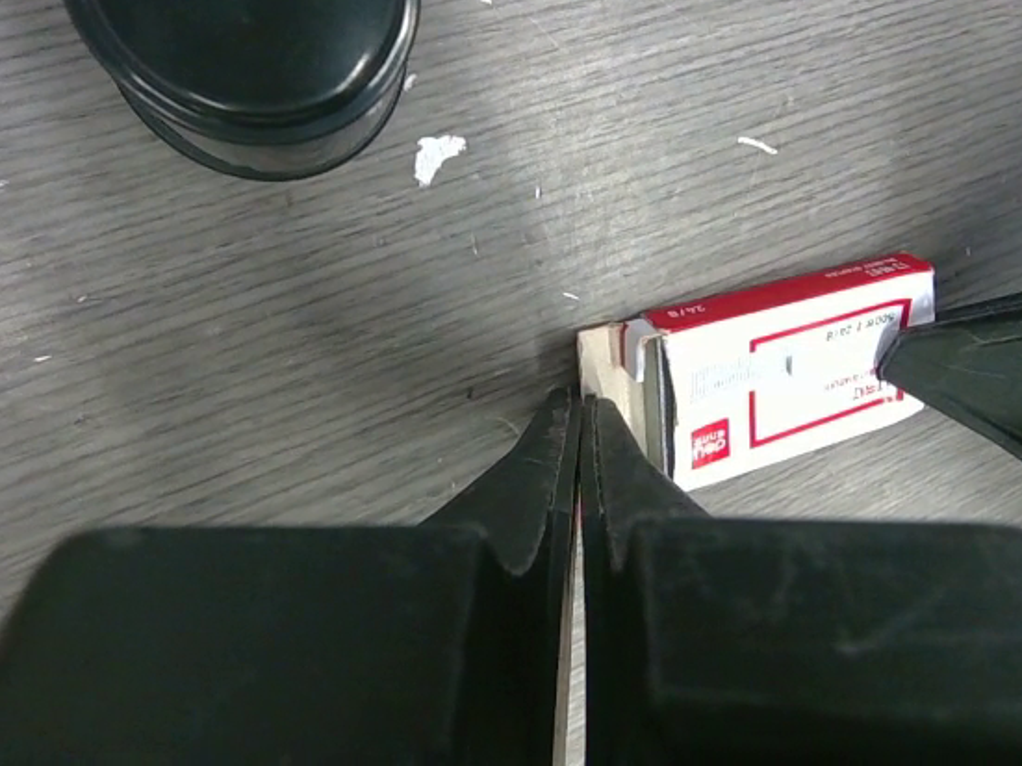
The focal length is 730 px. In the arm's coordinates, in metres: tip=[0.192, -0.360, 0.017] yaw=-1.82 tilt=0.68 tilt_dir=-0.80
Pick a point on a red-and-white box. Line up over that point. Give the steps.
Red-and-white box: at (757, 377)
Going straight down, the gripper lands at: (570, 401)
Offset right in the picture ≈ 0.038 m
Offset up in the picture ≈ 0.005 m
Picture right, in the arm's axes = (cos(yaw), sin(yaw)) = (cos(-1.82), sin(-1.82)) = (-0.247, -0.969)
Picture up, in the arm's axes = (-sin(yaw), cos(yaw)) = (0.969, -0.247)
Move = offset right × picture right + offset up × picture up = 0.038 × (-0.247, -0.969) + 0.005 × (0.969, -0.247) = (-0.005, -0.038) m
Target = tip + move = (0.192, -0.360) + (-0.005, -0.038) = (0.187, -0.398) m
Distance to move = √((-0.005)² + (-0.038)²) = 0.038 m
Already lined up (within 0.02 m)? 0.038 ≥ 0.02, so no
